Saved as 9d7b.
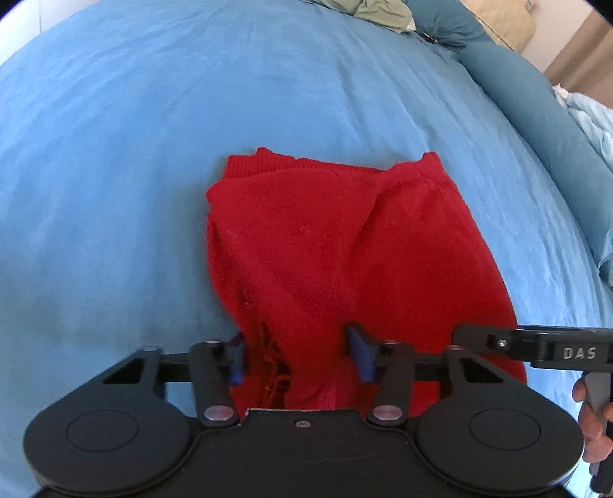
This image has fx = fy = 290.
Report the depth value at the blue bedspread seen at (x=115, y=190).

15.9 centimetres

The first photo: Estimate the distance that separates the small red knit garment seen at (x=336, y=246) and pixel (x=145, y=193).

13.0 centimetres

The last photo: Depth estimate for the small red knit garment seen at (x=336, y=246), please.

16.4 centimetres

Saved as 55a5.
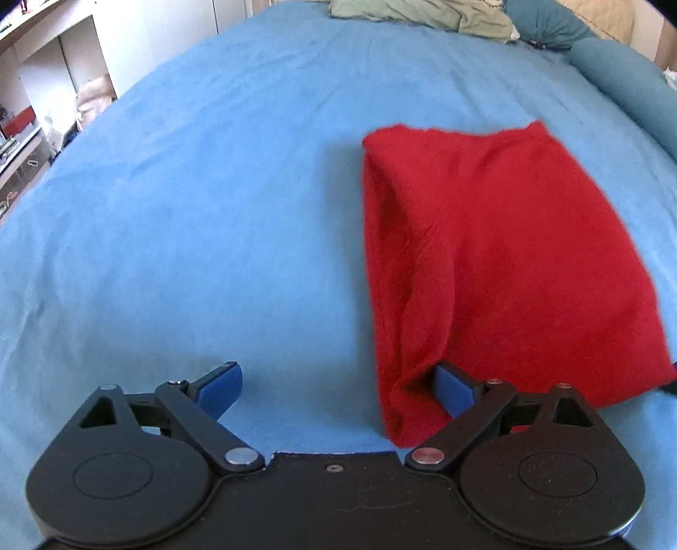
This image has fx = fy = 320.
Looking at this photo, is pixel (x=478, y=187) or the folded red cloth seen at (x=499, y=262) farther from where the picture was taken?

pixel (x=478, y=187)

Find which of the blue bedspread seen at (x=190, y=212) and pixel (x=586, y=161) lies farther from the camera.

pixel (x=586, y=161)

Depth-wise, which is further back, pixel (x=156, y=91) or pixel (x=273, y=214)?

pixel (x=156, y=91)

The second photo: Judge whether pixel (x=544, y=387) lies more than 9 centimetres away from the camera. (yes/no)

yes

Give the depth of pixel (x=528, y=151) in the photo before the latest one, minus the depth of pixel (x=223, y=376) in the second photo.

41.0 centimetres

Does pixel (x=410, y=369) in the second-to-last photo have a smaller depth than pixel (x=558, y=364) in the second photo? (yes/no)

yes

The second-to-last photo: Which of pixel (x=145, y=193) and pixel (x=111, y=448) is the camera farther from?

pixel (x=145, y=193)

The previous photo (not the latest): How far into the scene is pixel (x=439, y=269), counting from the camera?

17.3 centimetres

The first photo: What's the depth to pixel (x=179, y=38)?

28.2 centimetres

